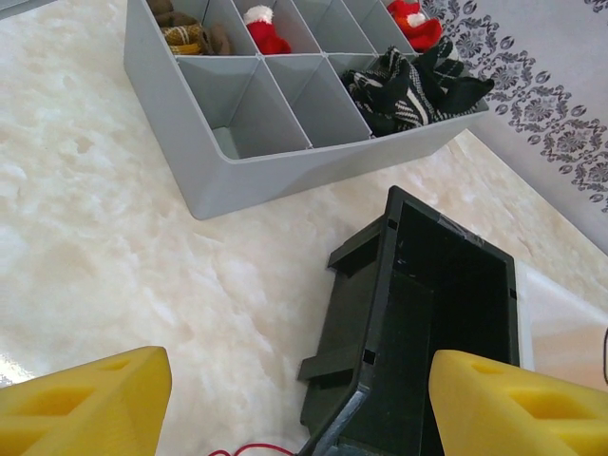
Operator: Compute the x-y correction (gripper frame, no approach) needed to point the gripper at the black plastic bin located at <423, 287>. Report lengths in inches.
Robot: right by 4.4 in; down by 4.8 in
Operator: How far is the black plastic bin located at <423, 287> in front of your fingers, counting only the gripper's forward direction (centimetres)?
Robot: around 21.4 cm
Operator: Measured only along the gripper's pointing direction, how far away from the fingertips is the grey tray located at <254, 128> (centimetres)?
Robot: around 21.7 cm
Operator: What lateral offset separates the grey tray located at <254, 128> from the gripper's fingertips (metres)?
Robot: left by 0.035 m
